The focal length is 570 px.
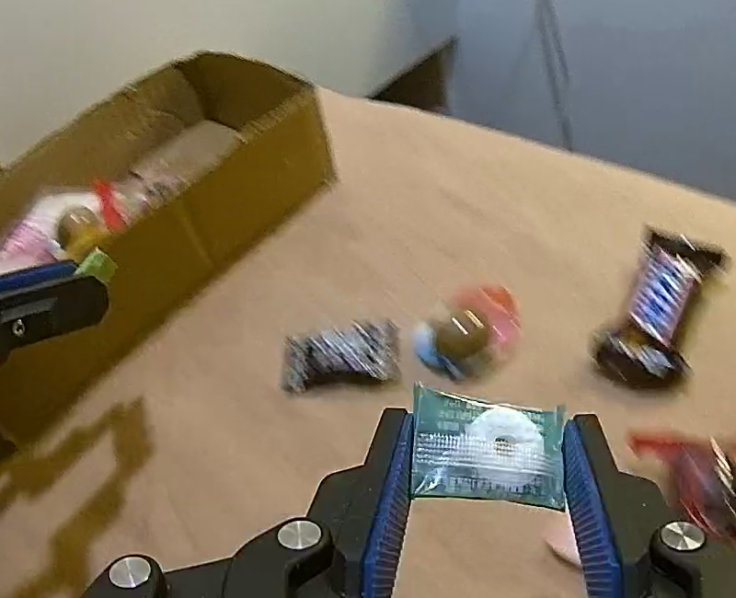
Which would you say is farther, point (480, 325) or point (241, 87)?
point (241, 87)

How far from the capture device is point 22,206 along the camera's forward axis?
0.349 meters

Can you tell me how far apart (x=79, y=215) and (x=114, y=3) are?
0.215m

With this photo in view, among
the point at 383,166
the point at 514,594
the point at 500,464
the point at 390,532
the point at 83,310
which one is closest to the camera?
the point at 390,532

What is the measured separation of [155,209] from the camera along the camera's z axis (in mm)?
255

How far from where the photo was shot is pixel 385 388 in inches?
9.32

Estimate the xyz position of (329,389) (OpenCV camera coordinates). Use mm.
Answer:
(-17, 39, 242)

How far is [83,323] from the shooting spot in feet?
0.625

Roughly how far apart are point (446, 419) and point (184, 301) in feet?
0.705

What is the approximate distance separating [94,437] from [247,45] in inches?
16.00

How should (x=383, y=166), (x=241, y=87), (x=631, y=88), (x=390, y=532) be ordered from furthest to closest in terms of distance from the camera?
(x=631, y=88)
(x=241, y=87)
(x=383, y=166)
(x=390, y=532)

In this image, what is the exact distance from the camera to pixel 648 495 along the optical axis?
0.081 meters

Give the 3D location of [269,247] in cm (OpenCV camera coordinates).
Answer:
(-5.6, -2.8, 31.2)

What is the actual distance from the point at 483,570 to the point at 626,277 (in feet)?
0.495

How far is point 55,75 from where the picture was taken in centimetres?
37.1

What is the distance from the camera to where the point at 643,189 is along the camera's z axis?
0.285 meters

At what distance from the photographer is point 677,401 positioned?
20.0 cm

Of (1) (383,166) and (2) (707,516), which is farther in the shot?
(1) (383,166)

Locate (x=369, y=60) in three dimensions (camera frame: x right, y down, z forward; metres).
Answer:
(-0.007, -0.290, 0.650)

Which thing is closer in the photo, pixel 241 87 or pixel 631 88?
pixel 241 87

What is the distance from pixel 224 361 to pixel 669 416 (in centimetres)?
19.8

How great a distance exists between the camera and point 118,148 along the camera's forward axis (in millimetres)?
387

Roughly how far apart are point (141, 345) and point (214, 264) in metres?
0.060
